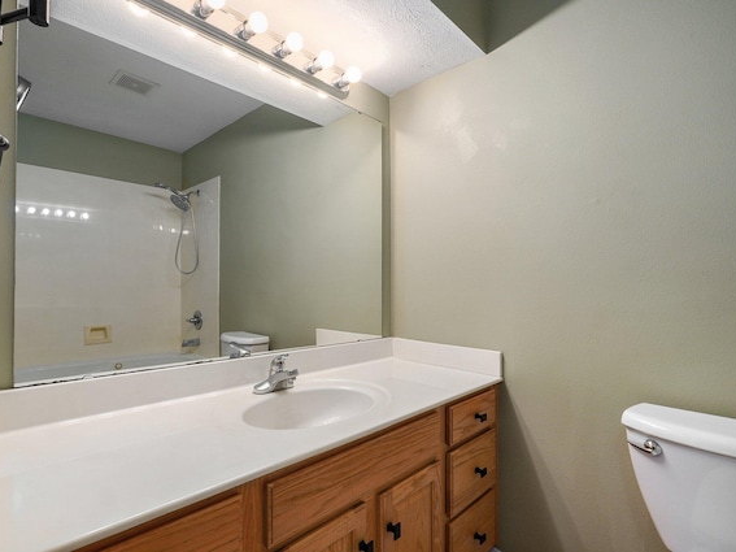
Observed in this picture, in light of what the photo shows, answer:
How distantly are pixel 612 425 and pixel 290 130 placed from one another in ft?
5.22

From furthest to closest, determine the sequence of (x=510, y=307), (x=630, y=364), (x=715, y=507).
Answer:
(x=510, y=307) > (x=630, y=364) > (x=715, y=507)

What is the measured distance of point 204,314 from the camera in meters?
1.25

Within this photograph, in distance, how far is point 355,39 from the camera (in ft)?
4.76

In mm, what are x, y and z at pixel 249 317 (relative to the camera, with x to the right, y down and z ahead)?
(-446, 156, 1384)

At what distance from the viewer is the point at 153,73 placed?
1.16 m

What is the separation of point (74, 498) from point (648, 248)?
153 cm

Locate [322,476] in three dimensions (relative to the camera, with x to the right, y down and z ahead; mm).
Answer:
(-104, 451, 839)

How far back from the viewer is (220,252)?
1.31 meters

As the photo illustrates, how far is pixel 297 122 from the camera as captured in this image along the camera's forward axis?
1593 mm

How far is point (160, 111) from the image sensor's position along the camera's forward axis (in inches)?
46.3

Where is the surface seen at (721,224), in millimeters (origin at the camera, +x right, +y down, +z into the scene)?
(963, -142, 1077)

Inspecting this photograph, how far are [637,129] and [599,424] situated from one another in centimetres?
95

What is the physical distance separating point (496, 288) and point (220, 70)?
51.6 inches

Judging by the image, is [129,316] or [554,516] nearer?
[129,316]

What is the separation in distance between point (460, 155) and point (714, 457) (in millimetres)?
1238

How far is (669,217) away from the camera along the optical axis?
1.15 m

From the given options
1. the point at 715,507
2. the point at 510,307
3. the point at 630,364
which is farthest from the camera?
the point at 510,307

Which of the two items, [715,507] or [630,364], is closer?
[715,507]

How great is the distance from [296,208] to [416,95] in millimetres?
795

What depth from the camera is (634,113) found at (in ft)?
3.97

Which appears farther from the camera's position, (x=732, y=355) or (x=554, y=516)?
(x=554, y=516)

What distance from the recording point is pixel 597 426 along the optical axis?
127 centimetres
